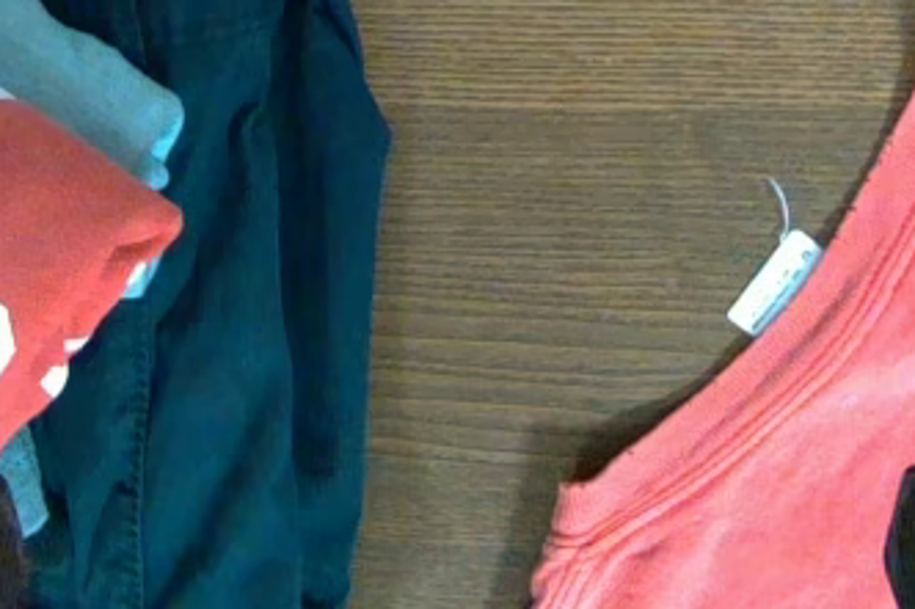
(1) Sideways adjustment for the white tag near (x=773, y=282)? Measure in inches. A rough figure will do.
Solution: 4 inches to the right.
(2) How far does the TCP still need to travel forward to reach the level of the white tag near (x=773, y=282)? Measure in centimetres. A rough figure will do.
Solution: That'd be 15 centimetres.
